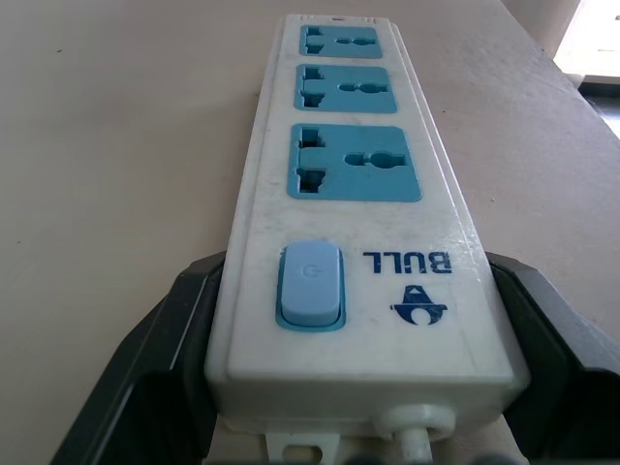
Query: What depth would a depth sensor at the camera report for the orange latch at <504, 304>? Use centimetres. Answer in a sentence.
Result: The camera can't see the orange latch from here.
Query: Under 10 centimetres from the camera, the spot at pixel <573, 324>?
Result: Yep
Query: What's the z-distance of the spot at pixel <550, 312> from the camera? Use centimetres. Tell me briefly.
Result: Approximately 6.5 centimetres.
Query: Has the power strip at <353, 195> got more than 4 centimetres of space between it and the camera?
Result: Yep
